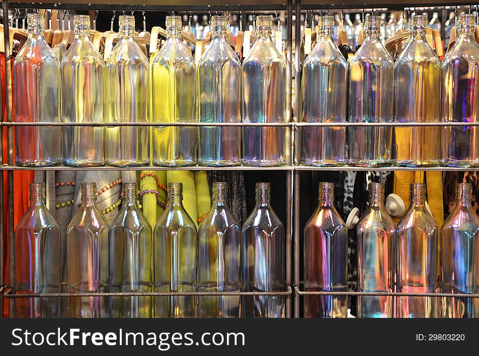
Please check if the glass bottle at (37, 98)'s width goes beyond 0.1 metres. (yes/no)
No
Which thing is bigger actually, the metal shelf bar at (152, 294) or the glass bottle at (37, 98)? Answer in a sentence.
If the metal shelf bar at (152, 294) and the glass bottle at (37, 98) were placed side by side, the bigger would be the metal shelf bar.
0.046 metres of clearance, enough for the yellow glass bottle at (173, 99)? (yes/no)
No
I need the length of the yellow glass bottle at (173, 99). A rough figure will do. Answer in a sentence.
The longest side of the yellow glass bottle at (173, 99) is approximately 0.3 metres.
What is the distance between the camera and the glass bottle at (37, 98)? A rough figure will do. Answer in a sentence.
In this image, the depth of the glass bottle at (37, 98) is roughly 1.4 metres.
